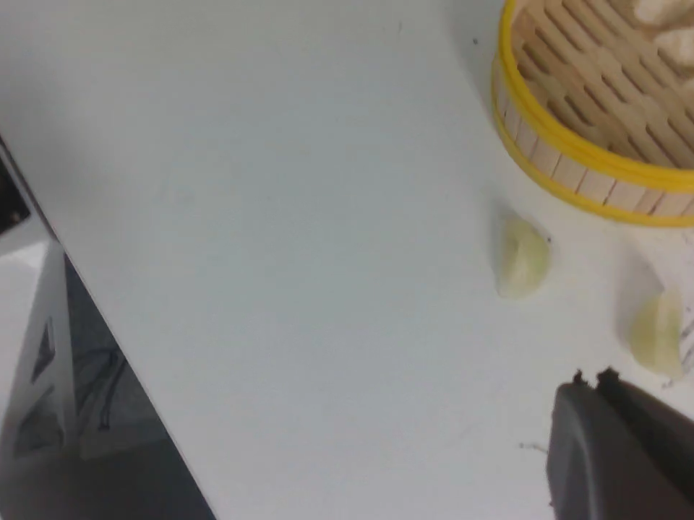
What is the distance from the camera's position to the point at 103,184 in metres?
0.52

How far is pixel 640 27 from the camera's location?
468 mm

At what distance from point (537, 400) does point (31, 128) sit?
0.45 m

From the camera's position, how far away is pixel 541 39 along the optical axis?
47.8cm

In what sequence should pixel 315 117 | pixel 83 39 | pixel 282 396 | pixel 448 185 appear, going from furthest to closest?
1. pixel 83 39
2. pixel 315 117
3. pixel 448 185
4. pixel 282 396

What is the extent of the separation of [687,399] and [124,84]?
482 millimetres

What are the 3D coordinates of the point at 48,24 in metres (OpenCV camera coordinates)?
(-0.271, -0.214, 0.598)

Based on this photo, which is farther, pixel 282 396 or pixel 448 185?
pixel 448 185

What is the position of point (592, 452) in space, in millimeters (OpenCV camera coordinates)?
(33, 26, 89)

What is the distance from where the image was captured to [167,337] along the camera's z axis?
457 mm

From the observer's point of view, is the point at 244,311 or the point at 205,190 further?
the point at 205,190

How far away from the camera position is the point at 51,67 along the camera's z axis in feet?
1.89

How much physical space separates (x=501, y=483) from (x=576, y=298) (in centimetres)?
12.7

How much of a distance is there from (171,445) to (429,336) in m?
0.19

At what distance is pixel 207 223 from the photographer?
0.49 metres

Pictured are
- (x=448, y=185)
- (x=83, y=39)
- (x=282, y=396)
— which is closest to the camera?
(x=282, y=396)

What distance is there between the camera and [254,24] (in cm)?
56.2

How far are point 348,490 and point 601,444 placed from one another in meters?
0.33

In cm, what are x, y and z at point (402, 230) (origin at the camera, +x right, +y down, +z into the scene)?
(3.9, -2.1, 46.3)

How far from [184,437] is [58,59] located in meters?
0.36

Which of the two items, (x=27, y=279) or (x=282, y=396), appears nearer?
(x=282, y=396)

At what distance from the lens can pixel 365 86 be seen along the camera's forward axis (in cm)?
51.9

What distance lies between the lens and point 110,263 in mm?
487
